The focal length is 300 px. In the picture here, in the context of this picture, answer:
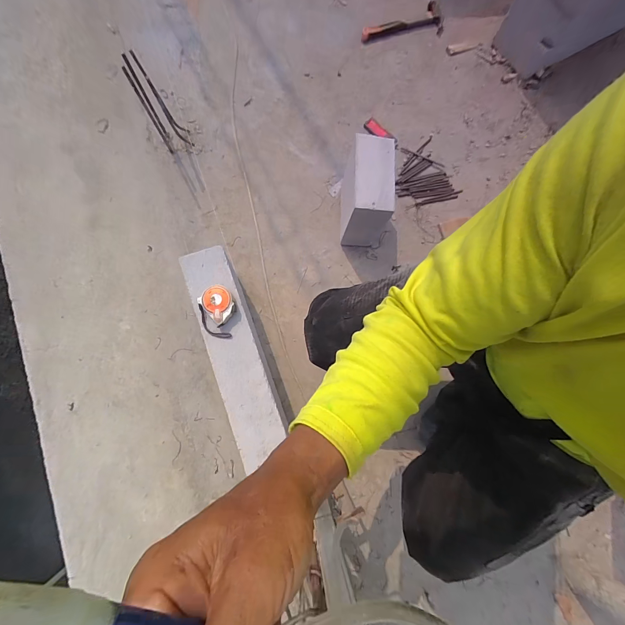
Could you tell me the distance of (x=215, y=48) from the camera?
1.059 metres

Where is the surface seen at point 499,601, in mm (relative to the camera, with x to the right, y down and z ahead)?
(518, 802, 843)

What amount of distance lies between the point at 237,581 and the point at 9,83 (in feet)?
5.337

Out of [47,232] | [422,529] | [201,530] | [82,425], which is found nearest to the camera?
[201,530]

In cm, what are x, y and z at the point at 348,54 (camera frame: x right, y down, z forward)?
(12.6, -90.4, 106.7)

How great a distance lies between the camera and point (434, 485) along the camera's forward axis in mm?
503

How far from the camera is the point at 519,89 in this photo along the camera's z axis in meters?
1.066

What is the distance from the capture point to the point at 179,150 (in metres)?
0.952

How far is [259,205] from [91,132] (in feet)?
2.078

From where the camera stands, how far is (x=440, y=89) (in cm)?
105.7

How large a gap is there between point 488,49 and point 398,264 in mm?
883

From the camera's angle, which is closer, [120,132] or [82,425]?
[82,425]

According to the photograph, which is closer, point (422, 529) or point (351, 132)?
point (422, 529)

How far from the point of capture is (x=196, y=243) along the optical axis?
0.907 m

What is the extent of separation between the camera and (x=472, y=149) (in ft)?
3.388

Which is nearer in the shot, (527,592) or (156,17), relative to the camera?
(527,592)

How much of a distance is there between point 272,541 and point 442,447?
507 millimetres

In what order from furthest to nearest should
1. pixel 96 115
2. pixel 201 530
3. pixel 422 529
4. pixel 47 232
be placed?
pixel 96 115 → pixel 47 232 → pixel 422 529 → pixel 201 530

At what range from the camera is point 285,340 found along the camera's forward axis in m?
0.868

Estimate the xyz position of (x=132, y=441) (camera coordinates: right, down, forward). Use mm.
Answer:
(-481, 345, 814)

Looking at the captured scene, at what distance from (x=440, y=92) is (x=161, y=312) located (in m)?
1.172

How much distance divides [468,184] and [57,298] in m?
1.312

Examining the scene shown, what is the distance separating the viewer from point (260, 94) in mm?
1016
